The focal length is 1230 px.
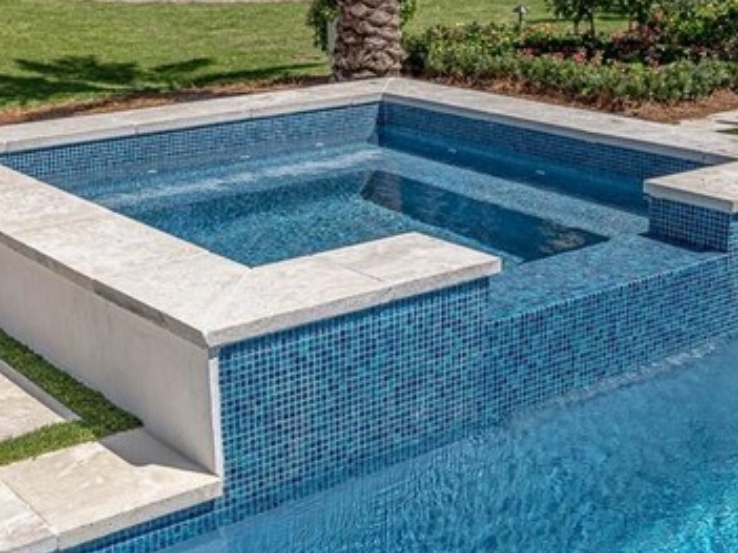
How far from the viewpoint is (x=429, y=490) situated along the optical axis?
450 cm

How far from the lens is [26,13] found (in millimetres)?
15742

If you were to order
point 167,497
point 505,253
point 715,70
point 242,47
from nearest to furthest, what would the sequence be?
1. point 167,497
2. point 505,253
3. point 715,70
4. point 242,47

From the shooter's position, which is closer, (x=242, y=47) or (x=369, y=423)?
(x=369, y=423)

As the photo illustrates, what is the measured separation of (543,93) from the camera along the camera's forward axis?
10.4m

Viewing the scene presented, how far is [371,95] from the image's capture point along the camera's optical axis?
9061 millimetres

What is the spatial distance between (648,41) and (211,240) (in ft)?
22.0

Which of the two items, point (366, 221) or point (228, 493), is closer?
point (228, 493)

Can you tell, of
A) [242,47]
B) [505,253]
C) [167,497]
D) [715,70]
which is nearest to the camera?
[167,497]

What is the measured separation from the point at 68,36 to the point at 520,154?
7.44m

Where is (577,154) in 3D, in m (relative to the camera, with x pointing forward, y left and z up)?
(7.80, -1.32, 0.77)

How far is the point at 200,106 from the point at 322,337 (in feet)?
14.9

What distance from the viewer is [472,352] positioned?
15.5 feet

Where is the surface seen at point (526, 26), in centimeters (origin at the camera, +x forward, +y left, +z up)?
(1316, -169, 269)

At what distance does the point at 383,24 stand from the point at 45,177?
376 cm

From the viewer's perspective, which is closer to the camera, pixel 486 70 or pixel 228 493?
pixel 228 493

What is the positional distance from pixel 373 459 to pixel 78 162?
3.96 metres

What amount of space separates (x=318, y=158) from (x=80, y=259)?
13.6 feet

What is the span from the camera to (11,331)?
5355 millimetres

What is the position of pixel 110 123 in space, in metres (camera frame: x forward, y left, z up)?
(7.86, 1.66, 0.99)

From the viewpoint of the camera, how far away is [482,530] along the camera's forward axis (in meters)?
4.23

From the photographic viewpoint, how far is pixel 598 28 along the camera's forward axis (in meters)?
14.2

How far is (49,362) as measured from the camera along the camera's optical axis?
504 centimetres
